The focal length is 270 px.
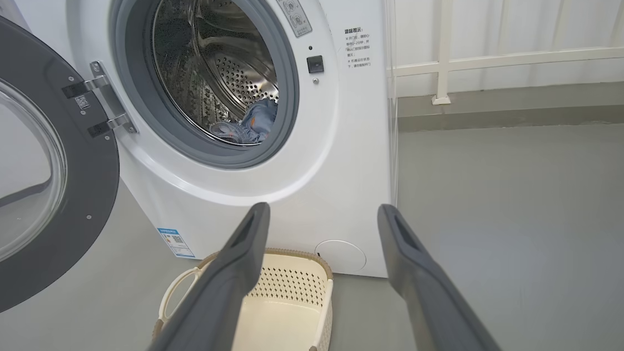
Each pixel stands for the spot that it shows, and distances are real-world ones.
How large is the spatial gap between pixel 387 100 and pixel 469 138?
0.79 metres

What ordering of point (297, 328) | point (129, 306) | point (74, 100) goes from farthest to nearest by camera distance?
point (129, 306) > point (297, 328) > point (74, 100)

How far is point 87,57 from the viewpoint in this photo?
0.45 m

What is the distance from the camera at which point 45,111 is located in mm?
391

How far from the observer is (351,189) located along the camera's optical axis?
444 mm

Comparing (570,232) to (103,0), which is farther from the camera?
(570,232)

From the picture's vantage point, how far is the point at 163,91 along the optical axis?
0.51m

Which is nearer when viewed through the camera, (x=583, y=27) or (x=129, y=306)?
(x=129, y=306)

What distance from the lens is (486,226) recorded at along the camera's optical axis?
0.63 meters

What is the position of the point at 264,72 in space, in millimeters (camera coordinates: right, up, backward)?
(-124, 272, -717)

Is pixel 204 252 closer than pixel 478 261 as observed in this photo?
No

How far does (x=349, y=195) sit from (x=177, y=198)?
0.37m

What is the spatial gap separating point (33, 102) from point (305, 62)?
0.39m

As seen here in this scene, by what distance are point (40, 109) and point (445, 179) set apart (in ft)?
2.98

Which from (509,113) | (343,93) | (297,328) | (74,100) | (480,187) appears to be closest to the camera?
(343,93)

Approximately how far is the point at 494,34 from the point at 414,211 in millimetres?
756

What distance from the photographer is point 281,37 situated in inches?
13.91

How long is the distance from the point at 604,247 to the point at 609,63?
2.781ft

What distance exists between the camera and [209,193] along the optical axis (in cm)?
55.6

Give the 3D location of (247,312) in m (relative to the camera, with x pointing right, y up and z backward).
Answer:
(-0.130, -0.282, -0.567)

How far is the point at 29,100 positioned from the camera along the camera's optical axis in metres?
0.37

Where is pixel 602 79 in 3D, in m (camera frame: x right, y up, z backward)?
(1.098, 0.362, -0.955)

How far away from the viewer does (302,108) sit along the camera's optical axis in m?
0.41
